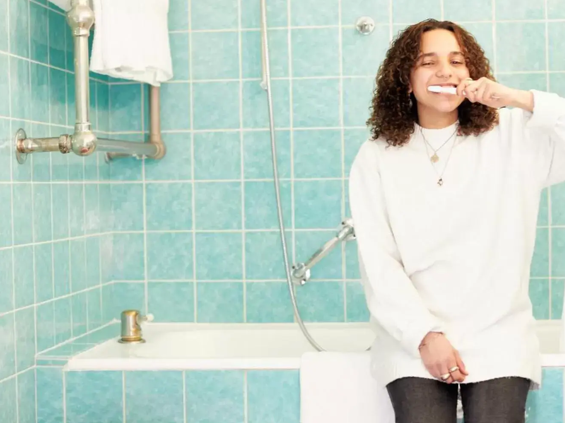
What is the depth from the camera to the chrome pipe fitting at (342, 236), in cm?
257.0
